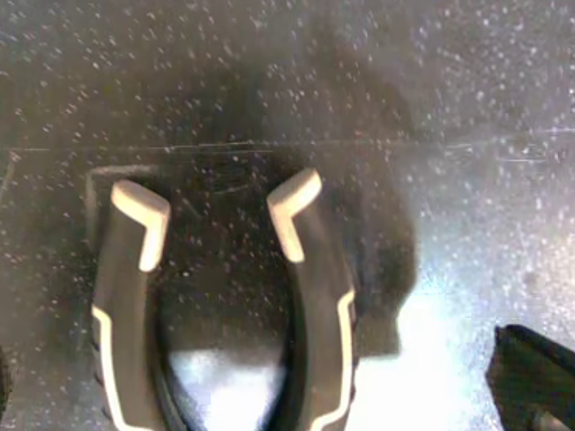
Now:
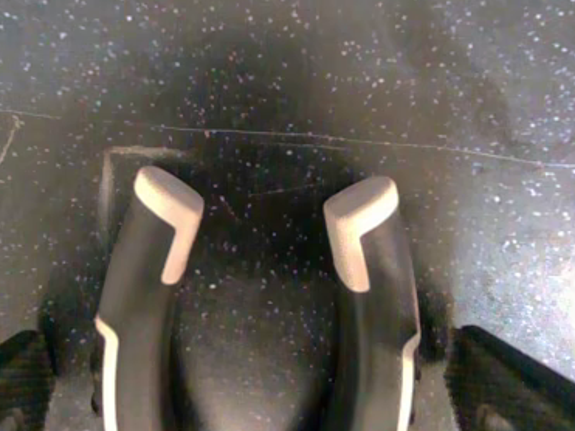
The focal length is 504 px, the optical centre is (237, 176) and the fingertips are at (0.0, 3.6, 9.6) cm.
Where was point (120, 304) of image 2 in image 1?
[109, 292]
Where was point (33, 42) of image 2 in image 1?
[20, 92]
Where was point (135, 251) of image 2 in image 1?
[117, 250]
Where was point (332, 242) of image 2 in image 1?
[275, 226]
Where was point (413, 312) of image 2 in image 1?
[344, 276]
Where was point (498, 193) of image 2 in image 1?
[409, 173]
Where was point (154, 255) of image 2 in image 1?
[131, 251]
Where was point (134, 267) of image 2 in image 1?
[117, 263]
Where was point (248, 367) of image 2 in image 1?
[222, 339]
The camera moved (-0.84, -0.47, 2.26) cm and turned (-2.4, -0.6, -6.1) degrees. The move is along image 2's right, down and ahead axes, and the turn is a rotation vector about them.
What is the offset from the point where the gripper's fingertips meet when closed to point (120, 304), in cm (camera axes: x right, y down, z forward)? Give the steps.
In image 1: (109, 292)
Lens distortion: small
Corrected for the turn = (109, 292) rotated by (2.4, 0.6, 6.1) degrees = (105, 256)
Shift in y = 256 - 304 = -48 px
Pixels from centre = 256 - 176 = 80 px
Depth = (focal length · move down - pixels from centre · move ahead) / shift = (504 · (-0.47) - 80 · 2.26) / (-48) = (-236.88 - 180.8) / (-48) = -417.68 / (-48) = 8.7 cm
Right of the camera = (x - centre x) · depth / focal length = (120 - 237) · 8.7 / 504 = -2.0 cm
Down from the camera = (y - centre y) · depth / focal length = (304 - 176) · 8.7 / 504 = 2.2 cm
Offset = (right, down, depth) - fingertips = (-2.0, 2.2, 8.7) - (0.0, 3.6, 9.6) = (-2.0, -1.4, -0.9) cm
Is that point where the fingertips would close? maybe
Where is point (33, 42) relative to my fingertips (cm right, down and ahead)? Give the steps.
In image 1: (20, 92)
Lens distortion: small
Corrected for the turn = (20, 92) rotated by (2.4, 0.6, 6.1) degrees = (36, 48)
Shift in y = 48 - 42 = 6 px, too small to triangulate
Estimated depth ≈ 9.1 cm
Right of the camera = (x - centre x) · depth / focal length = (33 - 237) · 9.1 / 504 = -3.7 cm
Down from the camera = (y - centre y) · depth / focal length = (42 - 176) · 9.1 / 504 = -2.4 cm
Offset = (right, down, depth) - fingertips = (-3.7, -2.4, 9.1) - (0.0, 3.6, 9.6) = (-3.7, -6.0, -0.5) cm
Is that point where the fingertips would close? no
